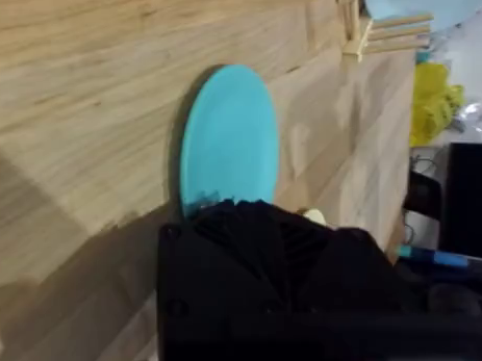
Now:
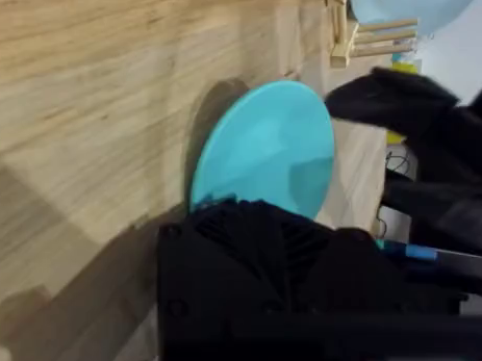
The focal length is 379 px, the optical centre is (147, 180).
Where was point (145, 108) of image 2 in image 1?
[139, 97]
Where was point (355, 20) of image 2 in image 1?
[369, 16]
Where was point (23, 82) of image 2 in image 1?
[16, 69]
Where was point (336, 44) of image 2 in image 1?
[348, 40]
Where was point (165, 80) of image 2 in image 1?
[159, 71]
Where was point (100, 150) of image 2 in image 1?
[93, 135]
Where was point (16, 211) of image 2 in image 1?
[9, 188]
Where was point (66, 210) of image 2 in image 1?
[58, 190]
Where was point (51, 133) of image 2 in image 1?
[44, 117]
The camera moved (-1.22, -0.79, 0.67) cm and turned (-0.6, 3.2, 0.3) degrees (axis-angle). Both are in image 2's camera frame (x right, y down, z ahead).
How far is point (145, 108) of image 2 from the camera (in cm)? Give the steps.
In image 1: (139, 97)
Lens distortion: small
With the camera's turn undone = (139, 97) rotated by (0.6, -3.2, -0.3) degrees = (117, 93)
Disparity in x = 117 - 145 = -28 px
Pixels from centre = 117 - 147 = -30 px
Depth = (focal length * move right - pixels from centre * move ahead) / disparity = (379 * (-1.22) - (-30) * 0.67) / (-28) = (-462.38 - (-20.1)) / (-28) = -442.28 / (-28) = 15.8 cm
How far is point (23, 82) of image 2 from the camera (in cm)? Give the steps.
In image 1: (16, 69)
Lens distortion: small
With the camera's turn undone = (16, 69) rotated by (0.6, -3.2, -0.3) degrees = (-9, 63)
Disparity in x = -9 - 23 = -32 px
Pixels from centre = -9 - 147 = -156 px
Depth = (focal length * move right - pixels from centre * move ahead) / disparity = (379 * (-1.22) - (-156) * 0.67) / (-32) = (-462.38 - (-104.52)) / (-32) = -357.86 / (-32) = 11.2 cm
